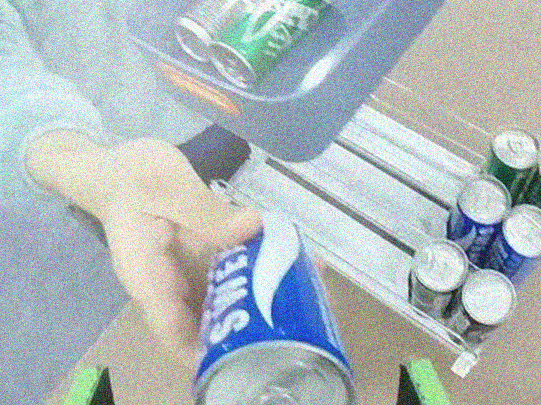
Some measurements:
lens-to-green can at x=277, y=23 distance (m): 0.437
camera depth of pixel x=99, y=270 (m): 1.694
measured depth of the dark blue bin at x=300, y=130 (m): 0.393
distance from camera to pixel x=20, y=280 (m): 1.720
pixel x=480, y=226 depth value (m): 0.489
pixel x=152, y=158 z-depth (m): 0.277
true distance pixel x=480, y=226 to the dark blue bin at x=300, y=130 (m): 0.218
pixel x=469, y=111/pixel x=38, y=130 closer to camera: pixel x=38, y=130
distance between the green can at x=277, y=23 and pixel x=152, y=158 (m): 0.217
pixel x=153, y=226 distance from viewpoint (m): 0.268
